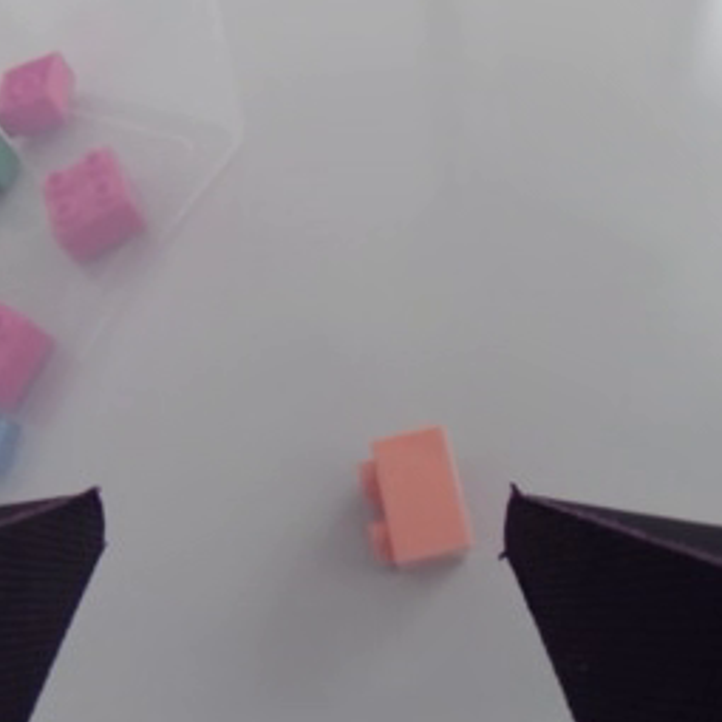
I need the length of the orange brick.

33 millimeters

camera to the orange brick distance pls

149 millimeters

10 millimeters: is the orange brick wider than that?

yep

